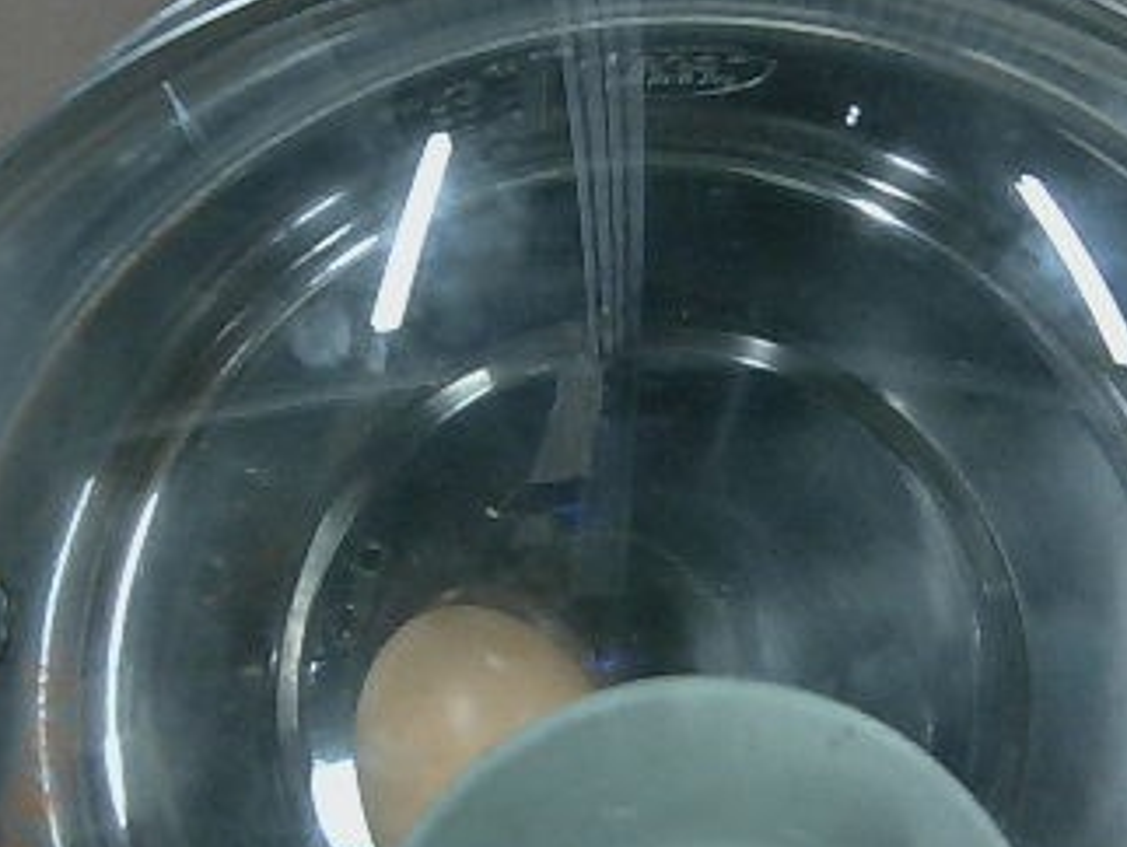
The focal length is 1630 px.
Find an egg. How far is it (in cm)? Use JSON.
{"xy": [467, 677], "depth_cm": 29.5}
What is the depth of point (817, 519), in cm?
29.1
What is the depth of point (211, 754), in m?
0.280
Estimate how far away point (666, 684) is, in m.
0.164
